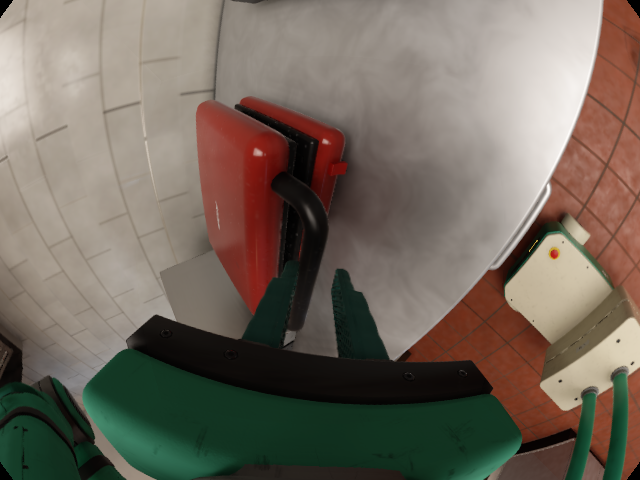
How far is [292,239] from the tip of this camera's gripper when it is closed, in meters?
0.115

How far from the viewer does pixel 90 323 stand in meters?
0.558

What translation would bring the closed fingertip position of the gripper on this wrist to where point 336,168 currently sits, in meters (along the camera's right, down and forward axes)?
(0.021, -0.108, 0.032)

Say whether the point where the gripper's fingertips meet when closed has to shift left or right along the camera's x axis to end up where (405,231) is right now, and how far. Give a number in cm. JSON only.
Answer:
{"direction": "right", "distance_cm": 9.4}

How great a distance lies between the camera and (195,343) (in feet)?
0.207

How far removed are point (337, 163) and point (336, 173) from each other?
0.012 metres

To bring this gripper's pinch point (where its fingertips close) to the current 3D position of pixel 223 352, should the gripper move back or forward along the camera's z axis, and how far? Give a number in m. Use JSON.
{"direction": "back", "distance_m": 0.142}

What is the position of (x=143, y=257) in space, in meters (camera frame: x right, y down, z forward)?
(-0.591, 0.059, 0.630)

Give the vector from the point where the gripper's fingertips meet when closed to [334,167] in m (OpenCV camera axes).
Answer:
(0.019, -0.108, 0.028)

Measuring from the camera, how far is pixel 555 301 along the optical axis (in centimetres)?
53.6

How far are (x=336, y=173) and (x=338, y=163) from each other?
1.2 centimetres

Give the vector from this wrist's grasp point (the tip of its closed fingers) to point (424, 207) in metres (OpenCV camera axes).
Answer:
(0.104, -0.064, 0.003)

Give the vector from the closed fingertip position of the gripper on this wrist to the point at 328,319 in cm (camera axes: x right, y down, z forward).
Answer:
(2.0, 11.8, 22.2)

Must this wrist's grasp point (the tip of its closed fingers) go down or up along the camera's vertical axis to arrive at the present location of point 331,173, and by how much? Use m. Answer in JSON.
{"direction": "up", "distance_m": 0.102}

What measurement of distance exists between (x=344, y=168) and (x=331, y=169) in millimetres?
17

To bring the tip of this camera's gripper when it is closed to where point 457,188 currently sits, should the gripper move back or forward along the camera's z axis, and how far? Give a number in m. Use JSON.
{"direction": "back", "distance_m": 0.029}

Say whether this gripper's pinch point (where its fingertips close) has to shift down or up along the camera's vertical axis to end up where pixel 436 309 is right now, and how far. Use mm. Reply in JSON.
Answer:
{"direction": "down", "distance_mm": 45}

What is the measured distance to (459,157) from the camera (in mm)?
165

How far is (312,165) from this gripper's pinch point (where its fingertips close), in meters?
0.115

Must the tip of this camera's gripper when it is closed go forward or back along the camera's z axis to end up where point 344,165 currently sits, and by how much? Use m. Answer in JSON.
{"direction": "forward", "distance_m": 0.034}
